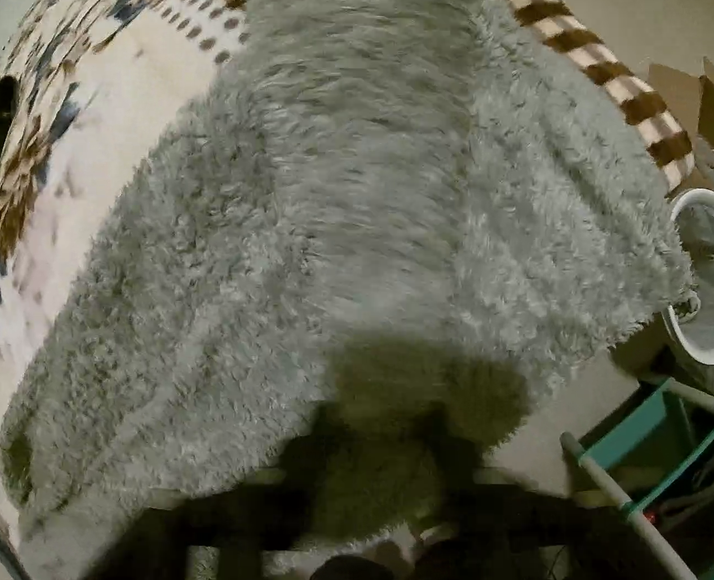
From the camera, how far is the spot at (439, 140)? Reply in plain English.
The depth of the spot at (439, 140) is 8.8 cm.
How far back from the spot at (450, 447) is the spot at (178, 60) along the optical axis? Reply in plain English.
Compared with the spot at (450, 447), the spot at (178, 60) is farther from the lens by 3.2 cm.
So how far away from us is the spot at (569, 177) in this picture? Reply in plain English.
By my estimate, the spot at (569, 177) is 8.1 cm from the camera.
What's the camera depth reading for the spot at (413, 447)? Reply in plain English.
The range from the camera to the spot at (413, 447) is 10.0 cm.
is the spot at (493, 309) further away than 20 cm from cam
Nope
Is the spot at (375, 453) more than 18 cm from where the picture was taken?
Nope
